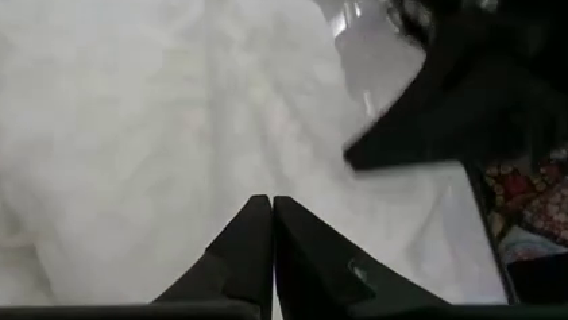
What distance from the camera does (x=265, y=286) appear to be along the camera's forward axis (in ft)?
0.221

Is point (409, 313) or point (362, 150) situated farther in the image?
point (362, 150)

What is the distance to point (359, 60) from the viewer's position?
0.448m

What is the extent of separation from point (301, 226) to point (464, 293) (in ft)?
1.019

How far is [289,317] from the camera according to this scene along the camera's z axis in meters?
0.090

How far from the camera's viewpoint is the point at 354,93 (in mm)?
404

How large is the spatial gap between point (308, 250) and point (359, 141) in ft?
0.523

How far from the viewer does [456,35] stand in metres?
0.222

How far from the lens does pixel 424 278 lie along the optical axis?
1.087ft

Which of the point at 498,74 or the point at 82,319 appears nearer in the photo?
the point at 82,319

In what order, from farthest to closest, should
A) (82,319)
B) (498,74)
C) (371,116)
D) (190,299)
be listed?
(371,116) > (498,74) > (190,299) > (82,319)

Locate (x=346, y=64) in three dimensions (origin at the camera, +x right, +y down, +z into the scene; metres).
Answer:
(0.058, -0.092, 0.424)

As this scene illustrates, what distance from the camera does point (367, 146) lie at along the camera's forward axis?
8.97 inches

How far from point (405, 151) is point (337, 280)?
0.539 feet

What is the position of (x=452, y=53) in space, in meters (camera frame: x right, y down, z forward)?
(0.080, -0.052, 0.219)

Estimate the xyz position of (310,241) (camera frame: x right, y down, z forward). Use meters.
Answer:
(0.005, 0.015, 0.081)

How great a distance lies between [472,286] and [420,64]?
28.8cm

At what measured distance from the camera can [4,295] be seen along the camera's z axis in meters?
0.159

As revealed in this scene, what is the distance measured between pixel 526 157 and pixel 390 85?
26.8 cm

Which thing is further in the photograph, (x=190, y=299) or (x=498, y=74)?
(x=498, y=74)

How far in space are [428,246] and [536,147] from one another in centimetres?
17.1

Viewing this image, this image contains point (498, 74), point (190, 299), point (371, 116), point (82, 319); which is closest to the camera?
point (82, 319)

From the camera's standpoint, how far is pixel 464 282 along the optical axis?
1.188ft
